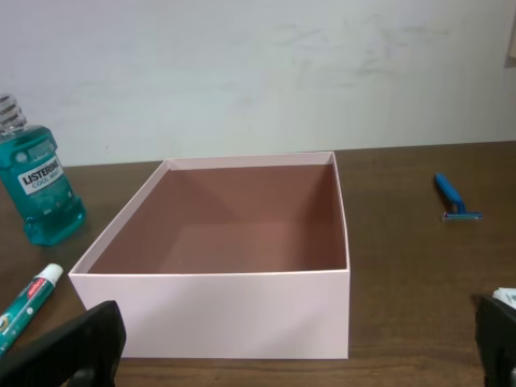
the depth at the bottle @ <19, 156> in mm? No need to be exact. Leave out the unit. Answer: 382
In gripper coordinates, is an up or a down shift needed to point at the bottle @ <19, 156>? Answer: down
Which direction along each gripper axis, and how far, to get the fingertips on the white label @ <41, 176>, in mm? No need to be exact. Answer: left 291, down 79, forward 299
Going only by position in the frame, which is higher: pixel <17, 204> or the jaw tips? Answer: pixel <17, 204>
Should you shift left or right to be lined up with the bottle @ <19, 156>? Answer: left
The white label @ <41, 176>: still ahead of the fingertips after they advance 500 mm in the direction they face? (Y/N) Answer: N
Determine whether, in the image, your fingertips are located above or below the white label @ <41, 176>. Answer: below
